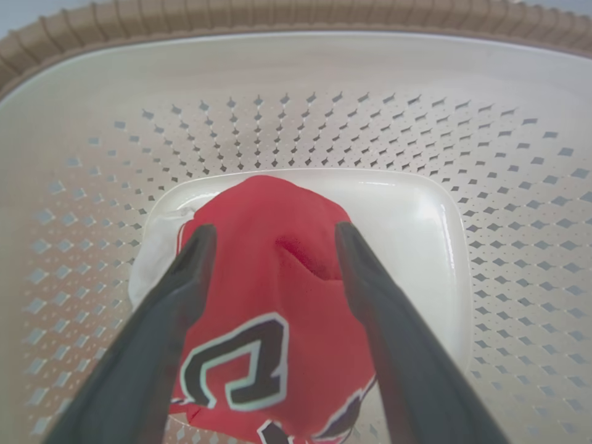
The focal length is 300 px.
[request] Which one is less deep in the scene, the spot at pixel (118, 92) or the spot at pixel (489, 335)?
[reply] The spot at pixel (118, 92)
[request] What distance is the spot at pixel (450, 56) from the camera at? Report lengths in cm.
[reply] ~12.4 cm
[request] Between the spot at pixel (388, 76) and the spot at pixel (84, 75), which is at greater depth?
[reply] The spot at pixel (388, 76)
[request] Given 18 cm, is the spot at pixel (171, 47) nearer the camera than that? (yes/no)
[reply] Yes
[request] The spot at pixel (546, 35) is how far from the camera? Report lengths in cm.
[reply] ~11.4 cm
